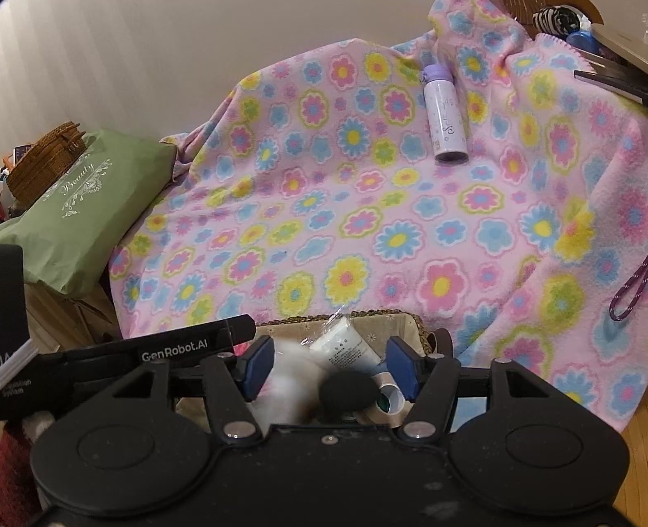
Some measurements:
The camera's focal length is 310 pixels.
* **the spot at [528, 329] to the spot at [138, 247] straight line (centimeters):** 68
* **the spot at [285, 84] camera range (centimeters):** 55
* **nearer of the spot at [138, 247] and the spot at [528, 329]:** spot at [528, 329]
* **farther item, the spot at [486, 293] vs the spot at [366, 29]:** spot at [366, 29]
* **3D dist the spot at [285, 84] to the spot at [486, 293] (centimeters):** 54
